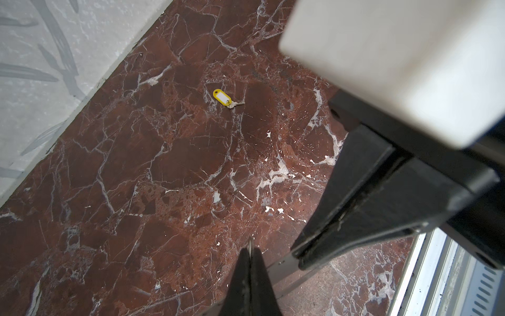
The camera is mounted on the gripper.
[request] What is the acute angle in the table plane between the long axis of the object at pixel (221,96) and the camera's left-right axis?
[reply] 30°
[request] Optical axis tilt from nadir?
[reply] 14°
